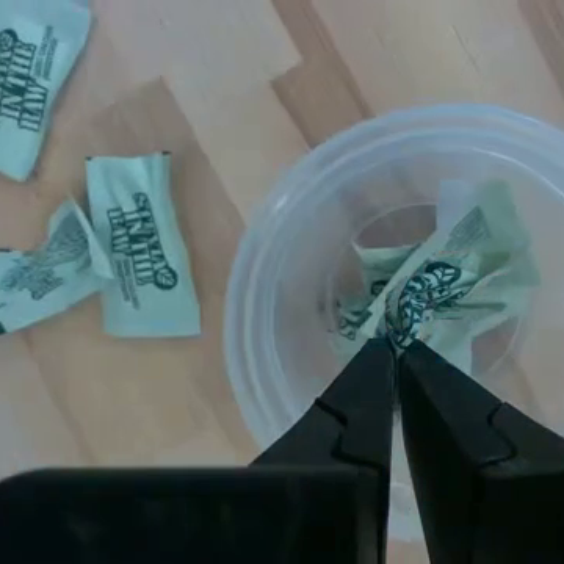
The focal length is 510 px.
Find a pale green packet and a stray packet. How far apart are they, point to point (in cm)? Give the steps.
Pale green packet: pixel (41, 281), depth ~ 17.3 cm
Stray packet: pixel (149, 303), depth ~ 17.2 cm
Offset across the image ~ 3.8 cm
Depth offset = 17.3 - 17.2 = 0.1 cm
Distance = sqrt(offset across the image**2 + depth offset**2) = sqrt(3.8**2 + 0.1**2) = 3.8 cm
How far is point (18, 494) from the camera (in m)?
0.04
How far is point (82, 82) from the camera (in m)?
0.17
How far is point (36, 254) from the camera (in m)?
0.17
